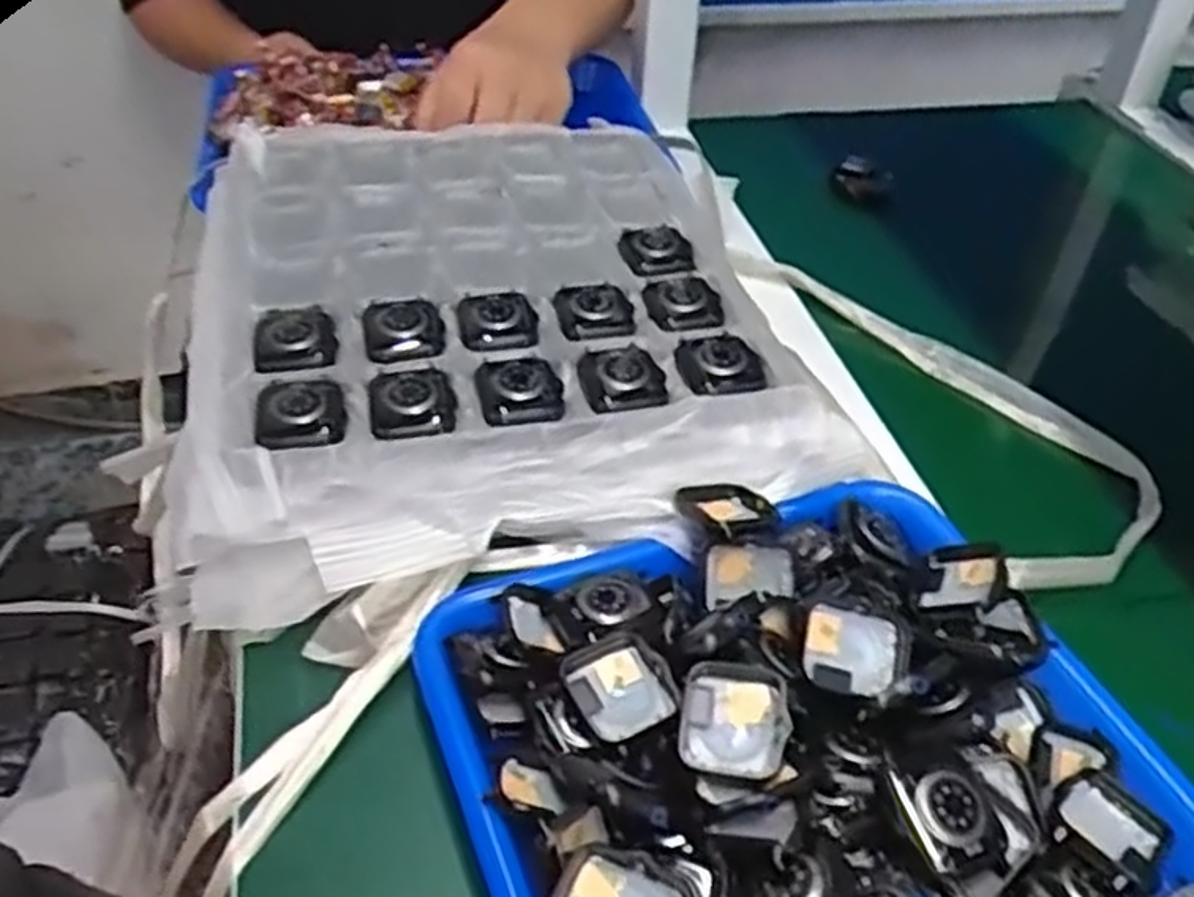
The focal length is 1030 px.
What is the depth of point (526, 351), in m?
0.566
